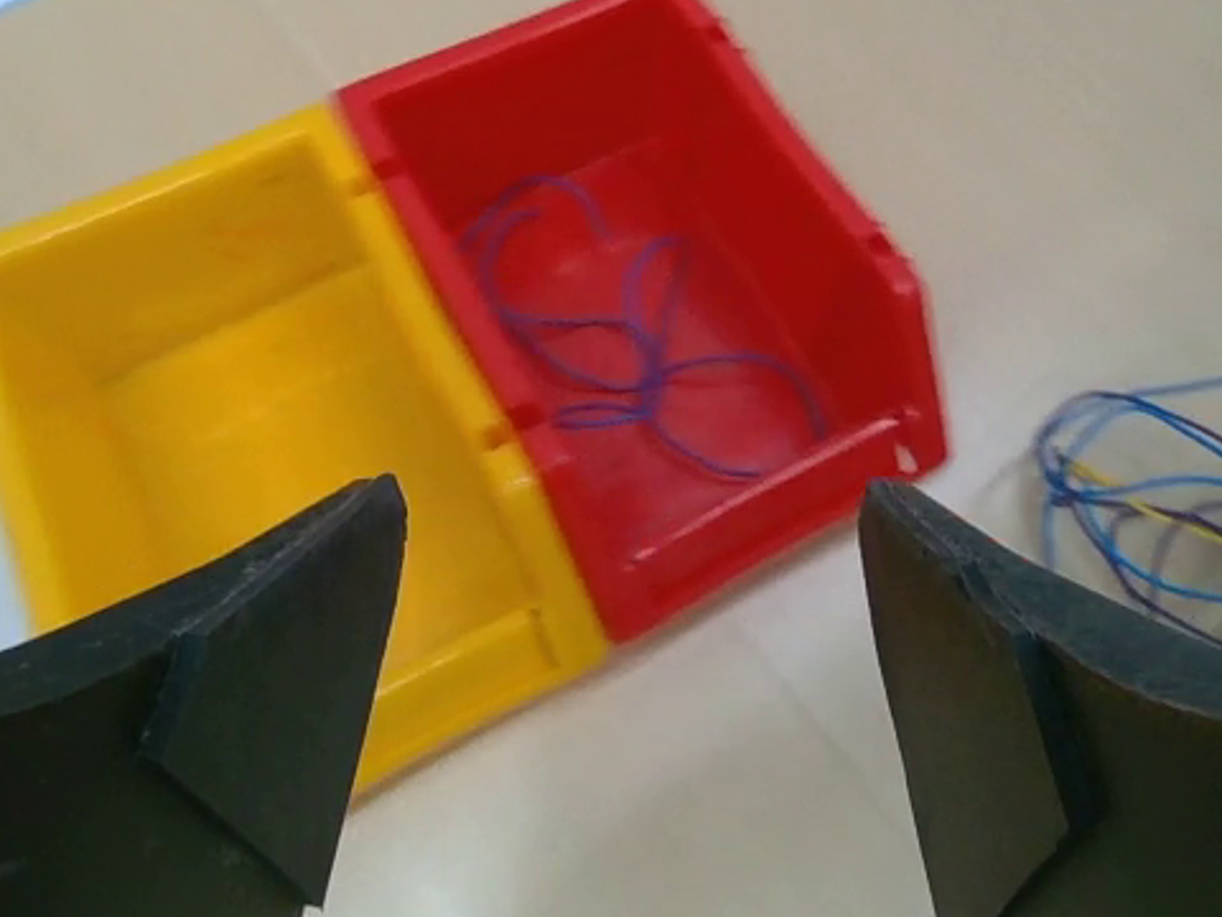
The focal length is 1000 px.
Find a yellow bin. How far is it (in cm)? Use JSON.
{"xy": [207, 378], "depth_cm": 34.5}
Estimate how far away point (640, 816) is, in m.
0.297
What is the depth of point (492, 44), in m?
0.310
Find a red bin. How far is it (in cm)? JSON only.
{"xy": [815, 250], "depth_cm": 31.0}
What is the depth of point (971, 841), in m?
0.100
